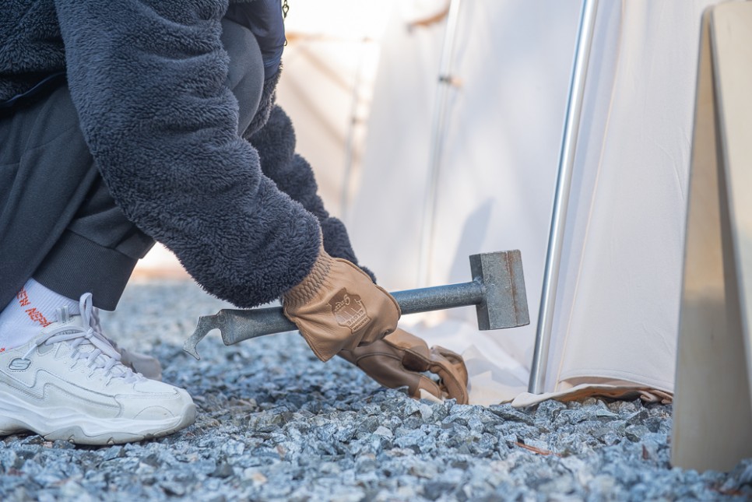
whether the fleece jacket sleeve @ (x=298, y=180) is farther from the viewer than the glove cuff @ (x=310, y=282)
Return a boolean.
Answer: true
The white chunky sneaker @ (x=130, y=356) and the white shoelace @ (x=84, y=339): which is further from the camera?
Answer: white chunky sneaker
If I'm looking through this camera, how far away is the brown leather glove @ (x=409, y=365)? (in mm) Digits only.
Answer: 990
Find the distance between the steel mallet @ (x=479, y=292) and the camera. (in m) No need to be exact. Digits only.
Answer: 0.92
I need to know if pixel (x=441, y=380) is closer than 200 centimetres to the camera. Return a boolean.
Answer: true
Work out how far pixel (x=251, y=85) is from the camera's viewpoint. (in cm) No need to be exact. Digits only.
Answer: 88
